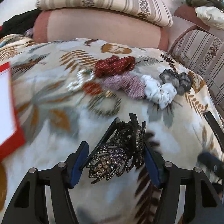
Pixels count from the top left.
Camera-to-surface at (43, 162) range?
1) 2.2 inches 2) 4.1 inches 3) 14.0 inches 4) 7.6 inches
2)
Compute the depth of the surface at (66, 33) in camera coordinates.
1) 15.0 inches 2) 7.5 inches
1)
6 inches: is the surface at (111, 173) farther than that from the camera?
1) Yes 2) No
2)
